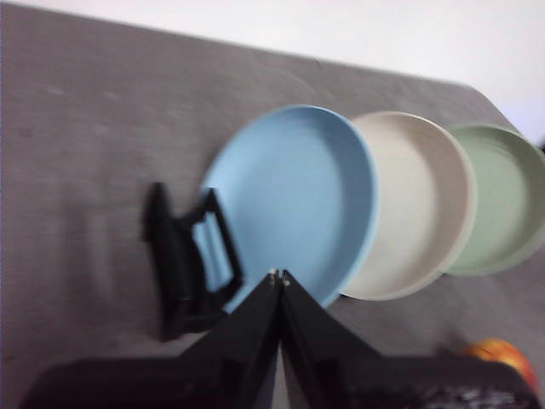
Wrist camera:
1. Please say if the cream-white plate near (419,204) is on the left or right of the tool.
Right
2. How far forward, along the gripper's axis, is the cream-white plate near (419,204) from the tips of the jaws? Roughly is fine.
260 mm
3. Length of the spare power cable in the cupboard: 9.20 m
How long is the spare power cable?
The spare power cable is 9.20 m long.
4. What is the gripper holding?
The gripper doesn't appear to be holding anything.
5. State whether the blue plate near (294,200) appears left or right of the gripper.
Right
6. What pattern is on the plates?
None, plain solid colours
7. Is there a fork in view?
No, there is no fork in view.
